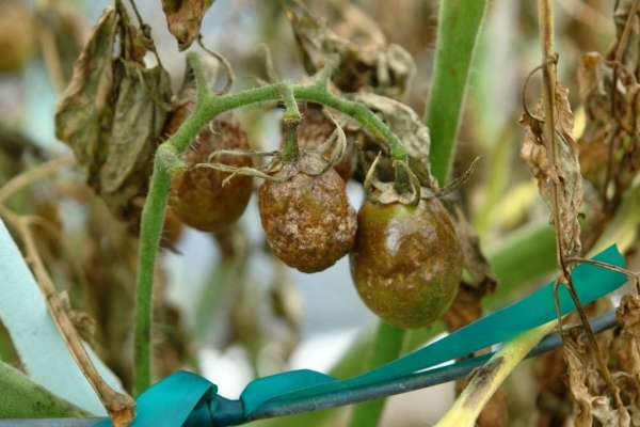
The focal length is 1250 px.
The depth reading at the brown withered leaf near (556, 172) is 34 centimeters.
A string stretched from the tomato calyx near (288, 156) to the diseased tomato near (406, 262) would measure 5 centimeters.
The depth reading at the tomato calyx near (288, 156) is 34 centimeters.
